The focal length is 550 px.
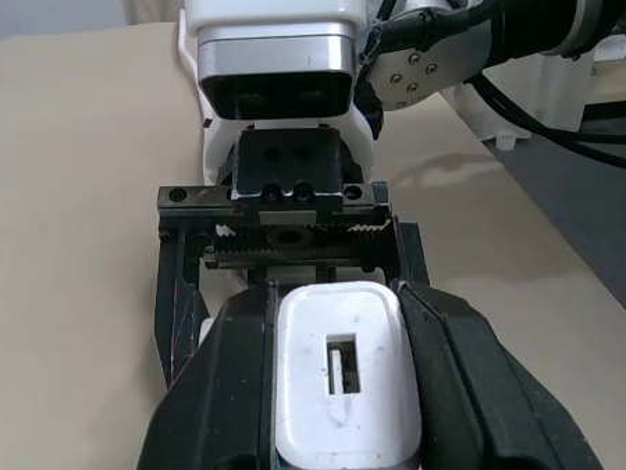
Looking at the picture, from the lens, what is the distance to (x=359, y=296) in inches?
3.88

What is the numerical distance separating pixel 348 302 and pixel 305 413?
0.024m

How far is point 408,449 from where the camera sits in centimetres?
7.6

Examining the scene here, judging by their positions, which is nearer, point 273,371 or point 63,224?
point 273,371

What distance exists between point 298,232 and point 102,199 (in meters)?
0.156

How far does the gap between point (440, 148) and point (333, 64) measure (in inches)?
8.13

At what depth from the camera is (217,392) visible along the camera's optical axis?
0.066m

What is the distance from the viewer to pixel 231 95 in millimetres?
153

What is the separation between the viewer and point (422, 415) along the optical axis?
80 mm

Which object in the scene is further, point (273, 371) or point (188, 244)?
point (188, 244)

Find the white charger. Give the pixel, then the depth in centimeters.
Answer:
(348, 396), 8.2 centimeters

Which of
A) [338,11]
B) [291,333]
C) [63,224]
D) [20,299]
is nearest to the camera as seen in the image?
[291,333]

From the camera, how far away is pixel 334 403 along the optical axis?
8.1cm

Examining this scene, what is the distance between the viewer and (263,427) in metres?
0.062

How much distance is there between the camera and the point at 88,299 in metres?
0.234

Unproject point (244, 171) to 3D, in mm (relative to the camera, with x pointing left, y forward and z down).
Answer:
(22, 179, -20)

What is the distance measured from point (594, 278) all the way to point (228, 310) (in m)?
0.195

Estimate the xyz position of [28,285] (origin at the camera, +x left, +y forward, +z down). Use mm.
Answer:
(130, 243, 23)
